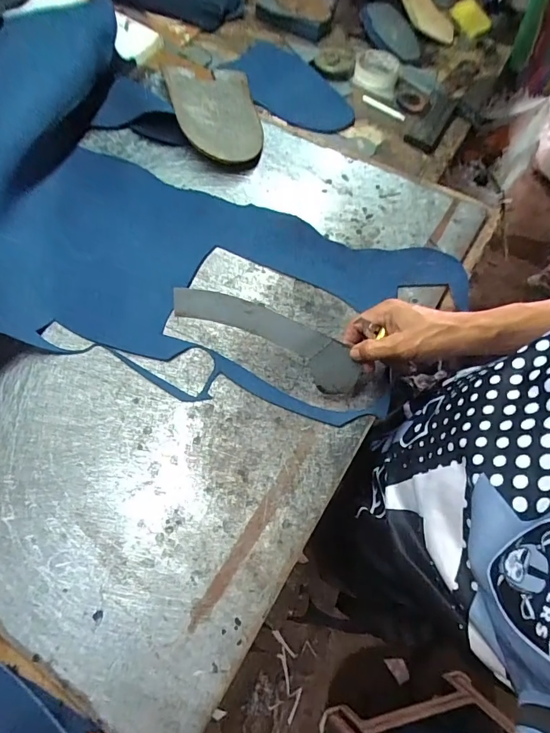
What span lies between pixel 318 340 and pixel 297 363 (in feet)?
0.201

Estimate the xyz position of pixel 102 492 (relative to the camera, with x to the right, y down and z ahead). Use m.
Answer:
(-0.183, 0.134, 0.455)

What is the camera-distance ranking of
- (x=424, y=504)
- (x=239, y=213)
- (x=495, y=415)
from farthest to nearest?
(x=239, y=213), (x=424, y=504), (x=495, y=415)

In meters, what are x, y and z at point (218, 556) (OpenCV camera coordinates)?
(-0.057, 0.193, 0.431)

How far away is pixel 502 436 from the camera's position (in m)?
0.308

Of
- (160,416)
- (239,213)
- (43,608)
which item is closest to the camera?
(43,608)

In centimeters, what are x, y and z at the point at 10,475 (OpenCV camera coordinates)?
(-28.3, 11.7, 45.6)

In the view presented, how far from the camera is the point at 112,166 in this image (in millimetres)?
657

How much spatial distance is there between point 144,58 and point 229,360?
636 mm

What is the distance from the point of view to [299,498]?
46.0cm

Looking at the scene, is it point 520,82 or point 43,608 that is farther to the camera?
point 520,82

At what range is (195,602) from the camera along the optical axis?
1.355 ft

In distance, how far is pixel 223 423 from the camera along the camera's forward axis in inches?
19.48

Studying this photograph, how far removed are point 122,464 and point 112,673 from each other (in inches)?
7.47

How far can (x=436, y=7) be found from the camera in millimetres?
1006

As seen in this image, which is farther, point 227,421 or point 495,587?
point 227,421

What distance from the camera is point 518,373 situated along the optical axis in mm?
331

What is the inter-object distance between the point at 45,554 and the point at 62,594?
0.141 feet

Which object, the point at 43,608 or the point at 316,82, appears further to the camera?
the point at 316,82

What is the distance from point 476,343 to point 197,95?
0.602 metres

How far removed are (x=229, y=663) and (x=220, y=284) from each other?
16.75 inches

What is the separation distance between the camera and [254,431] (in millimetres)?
491

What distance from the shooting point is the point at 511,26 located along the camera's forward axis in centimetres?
95.0
